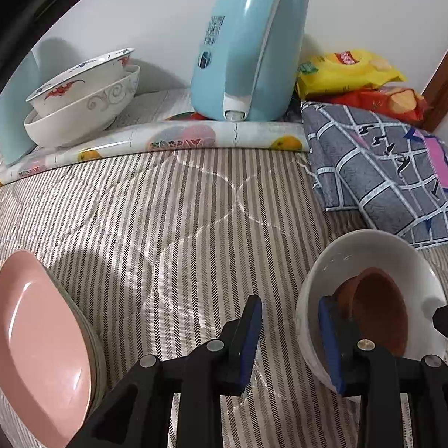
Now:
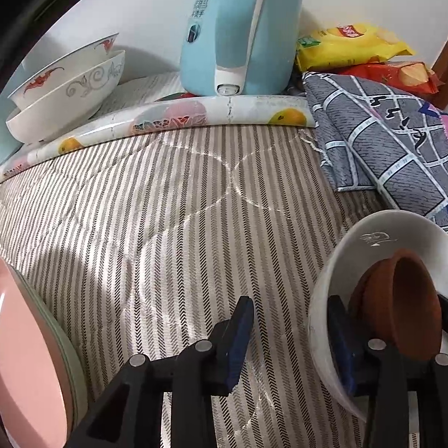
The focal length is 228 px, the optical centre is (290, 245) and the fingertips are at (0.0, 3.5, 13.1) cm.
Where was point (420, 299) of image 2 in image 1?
[388, 308]
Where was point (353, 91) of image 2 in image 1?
[344, 120]
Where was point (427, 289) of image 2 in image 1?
[395, 299]
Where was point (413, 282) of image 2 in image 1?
[382, 294]
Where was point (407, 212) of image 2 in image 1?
[379, 231]
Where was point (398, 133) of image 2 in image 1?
[382, 159]
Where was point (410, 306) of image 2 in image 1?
[378, 314]
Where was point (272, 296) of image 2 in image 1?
[268, 298]
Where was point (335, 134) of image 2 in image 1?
[326, 161]
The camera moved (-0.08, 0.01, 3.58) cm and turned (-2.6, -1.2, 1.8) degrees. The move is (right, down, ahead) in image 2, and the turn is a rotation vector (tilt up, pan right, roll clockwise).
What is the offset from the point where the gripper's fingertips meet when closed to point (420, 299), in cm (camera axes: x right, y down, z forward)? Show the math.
Same point in image 1: (388, 308)
Lens distortion: too large to triangulate
Estimated depth ~ 12.1 cm
Right of the camera ~ 8.0 cm
Down from the camera ~ 3.3 cm
From the fingertips = (right, down, depth) - fingertips = (8.0, 3.3, 12.1) - (0.0, 3.5, 13.1) = (8.0, -0.2, -1.0) cm
Between the fingers? no
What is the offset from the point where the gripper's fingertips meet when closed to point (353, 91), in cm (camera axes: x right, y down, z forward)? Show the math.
Same point in image 1: (344, 120)
Lens distortion: too large to triangulate
Estimated depth ~ 17.9 cm
Right of the camera ~ 6.2 cm
Down from the camera ~ -15.1 cm
From the fingertips = (right, down, depth) - fingertips = (6.2, -15.1, 17.9) - (0.0, 3.5, 13.1) = (6.2, -18.6, 4.8) cm
Between the fingers? no
